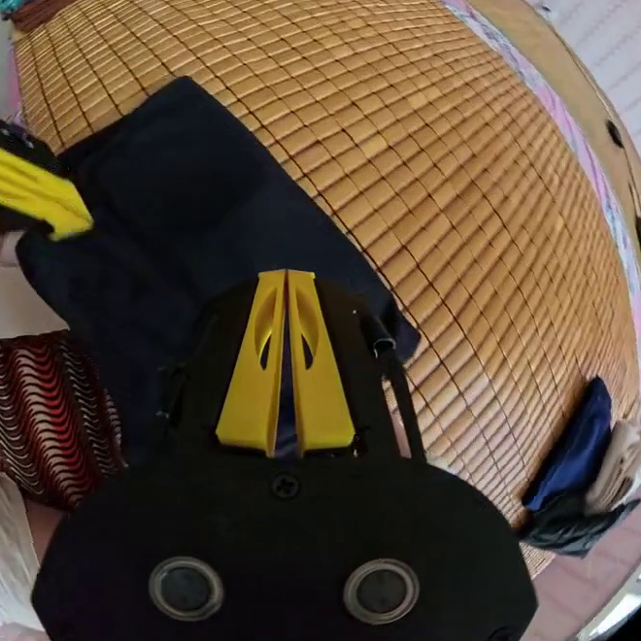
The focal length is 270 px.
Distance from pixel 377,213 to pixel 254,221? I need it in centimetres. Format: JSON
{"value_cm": 14.2}
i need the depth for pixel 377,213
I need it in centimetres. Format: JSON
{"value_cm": 29.2}
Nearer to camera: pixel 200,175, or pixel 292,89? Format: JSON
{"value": "pixel 200,175"}
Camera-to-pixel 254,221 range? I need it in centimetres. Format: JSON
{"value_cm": 23.8}
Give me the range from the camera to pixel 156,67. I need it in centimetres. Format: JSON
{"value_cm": 21.4}
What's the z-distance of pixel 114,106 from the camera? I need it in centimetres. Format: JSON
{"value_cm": 20.6}
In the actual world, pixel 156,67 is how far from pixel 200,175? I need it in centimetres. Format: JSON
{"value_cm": 21.7}
